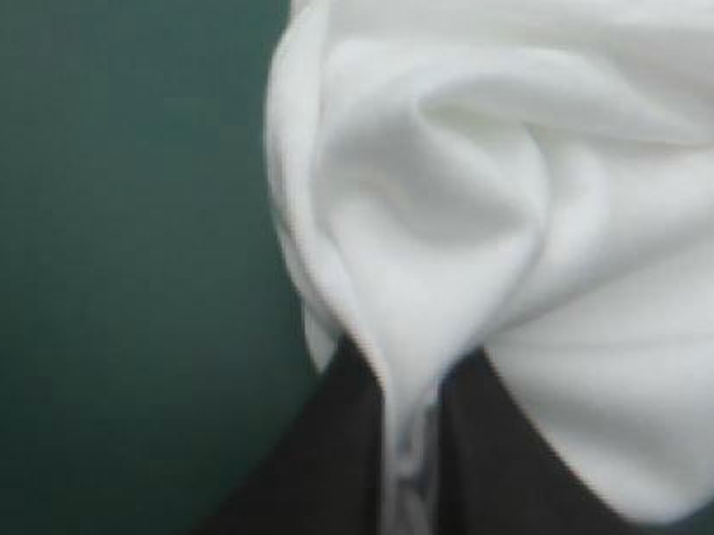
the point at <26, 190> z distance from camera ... 19.1cm.
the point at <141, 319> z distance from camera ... 18.6cm.
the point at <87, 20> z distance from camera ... 20.0cm.
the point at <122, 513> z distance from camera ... 17.9cm.
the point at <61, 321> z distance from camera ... 18.6cm.
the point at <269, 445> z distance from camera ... 18.2cm.
